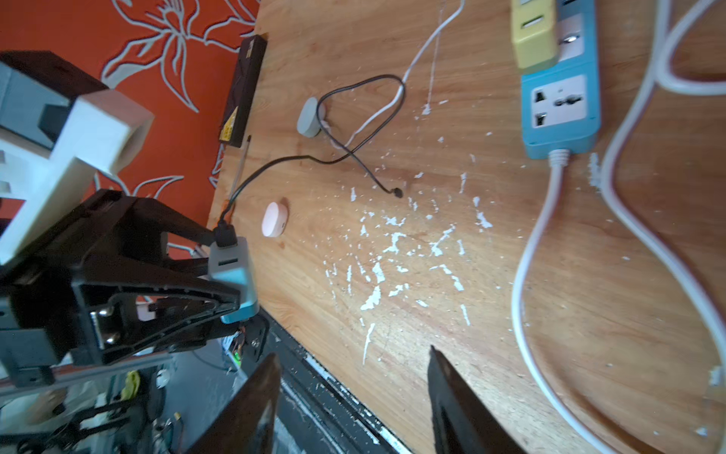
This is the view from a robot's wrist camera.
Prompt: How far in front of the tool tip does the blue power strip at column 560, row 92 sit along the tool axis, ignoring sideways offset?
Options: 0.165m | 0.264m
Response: 0.165m

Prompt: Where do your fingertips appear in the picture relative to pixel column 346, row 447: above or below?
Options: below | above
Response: above

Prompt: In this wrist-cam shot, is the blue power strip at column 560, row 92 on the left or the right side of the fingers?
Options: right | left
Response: right

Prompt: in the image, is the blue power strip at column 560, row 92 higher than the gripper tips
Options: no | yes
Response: yes

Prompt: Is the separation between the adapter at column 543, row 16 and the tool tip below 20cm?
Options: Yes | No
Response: No

